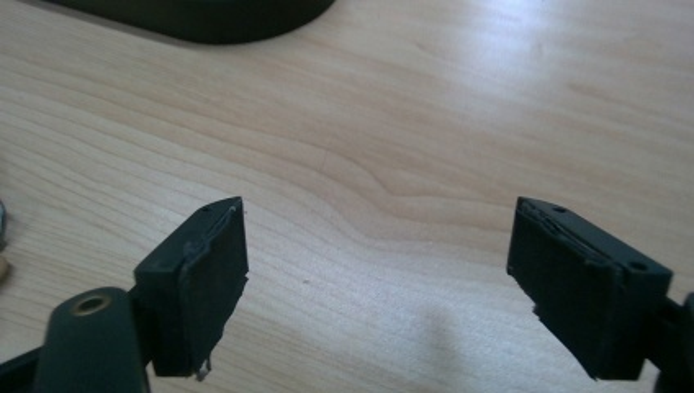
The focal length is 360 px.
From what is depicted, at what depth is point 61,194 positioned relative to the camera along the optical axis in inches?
6.82

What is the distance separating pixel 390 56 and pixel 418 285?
143mm

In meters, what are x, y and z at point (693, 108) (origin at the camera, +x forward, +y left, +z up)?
(0.194, -0.190, 0.048)

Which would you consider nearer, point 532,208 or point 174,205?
point 532,208

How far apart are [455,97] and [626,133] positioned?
0.295 ft

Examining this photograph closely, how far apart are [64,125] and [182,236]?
17.8cm

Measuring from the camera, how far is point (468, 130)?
0.619 ft

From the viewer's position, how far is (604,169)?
0.574 feet

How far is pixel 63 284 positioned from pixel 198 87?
0.400 feet

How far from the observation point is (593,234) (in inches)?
2.94

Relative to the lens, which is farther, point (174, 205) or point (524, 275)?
point (174, 205)

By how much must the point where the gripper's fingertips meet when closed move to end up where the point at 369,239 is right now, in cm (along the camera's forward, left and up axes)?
(4.5, -0.1, -1.3)

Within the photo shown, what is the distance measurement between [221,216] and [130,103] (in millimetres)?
162

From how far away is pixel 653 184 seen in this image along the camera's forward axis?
0.558 feet

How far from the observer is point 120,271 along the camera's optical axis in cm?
15.3

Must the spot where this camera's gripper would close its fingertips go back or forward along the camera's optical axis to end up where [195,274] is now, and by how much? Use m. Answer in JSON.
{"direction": "back", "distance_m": 0.044}

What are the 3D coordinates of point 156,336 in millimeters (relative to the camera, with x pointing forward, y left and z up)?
(66, 36, -26)

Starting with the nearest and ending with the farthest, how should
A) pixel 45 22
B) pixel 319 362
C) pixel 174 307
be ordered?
pixel 174 307, pixel 319 362, pixel 45 22

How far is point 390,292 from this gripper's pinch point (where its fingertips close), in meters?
0.048

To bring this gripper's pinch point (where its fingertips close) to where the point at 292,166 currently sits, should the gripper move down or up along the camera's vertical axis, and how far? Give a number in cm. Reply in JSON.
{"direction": "up", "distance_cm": 2.2}

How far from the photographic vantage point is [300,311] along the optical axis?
143 mm

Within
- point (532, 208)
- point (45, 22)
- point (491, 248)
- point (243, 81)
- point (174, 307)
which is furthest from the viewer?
point (45, 22)

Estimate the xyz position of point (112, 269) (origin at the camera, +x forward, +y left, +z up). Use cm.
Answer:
(15.3, 10.2, -3.2)

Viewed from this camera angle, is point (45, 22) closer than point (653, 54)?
No

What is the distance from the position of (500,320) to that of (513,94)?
0.422 ft

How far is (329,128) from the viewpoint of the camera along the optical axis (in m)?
0.191

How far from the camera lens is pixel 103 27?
24.1 centimetres
